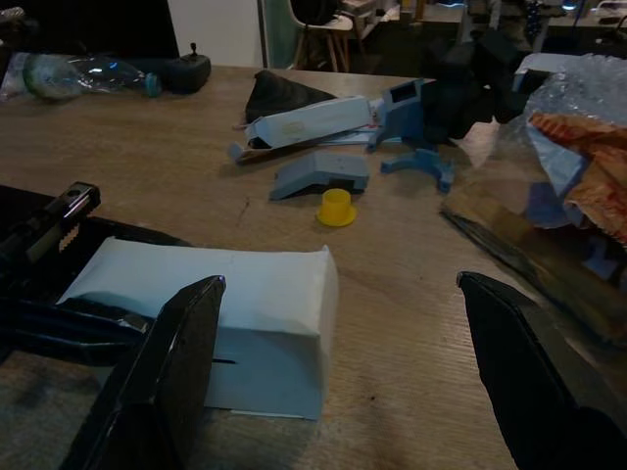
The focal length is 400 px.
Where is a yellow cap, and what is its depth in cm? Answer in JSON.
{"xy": [336, 212], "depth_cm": 28.6}
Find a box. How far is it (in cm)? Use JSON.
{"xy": [279, 301], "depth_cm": 14.5}
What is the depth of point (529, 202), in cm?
28.0
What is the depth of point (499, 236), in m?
0.257
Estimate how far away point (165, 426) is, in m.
0.066
